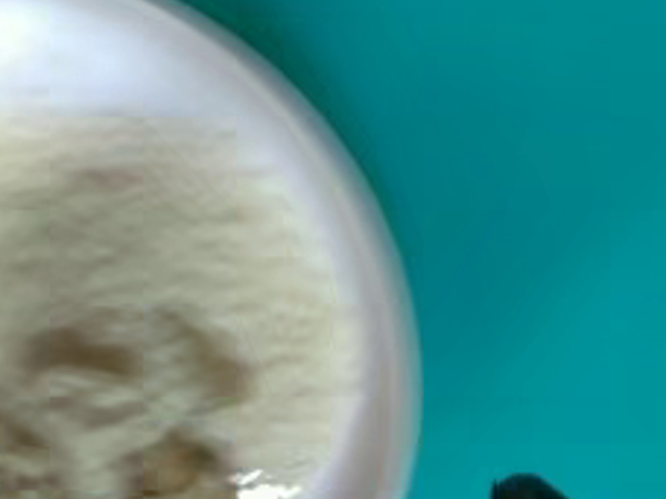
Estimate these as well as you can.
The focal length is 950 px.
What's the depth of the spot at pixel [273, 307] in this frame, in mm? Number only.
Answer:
214
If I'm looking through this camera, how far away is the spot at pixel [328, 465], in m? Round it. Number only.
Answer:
0.22
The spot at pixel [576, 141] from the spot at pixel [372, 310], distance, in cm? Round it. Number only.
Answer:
6
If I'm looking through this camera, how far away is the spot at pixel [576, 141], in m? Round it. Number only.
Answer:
0.22
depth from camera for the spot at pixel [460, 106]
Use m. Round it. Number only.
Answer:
0.21
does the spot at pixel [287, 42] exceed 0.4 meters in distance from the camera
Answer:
no
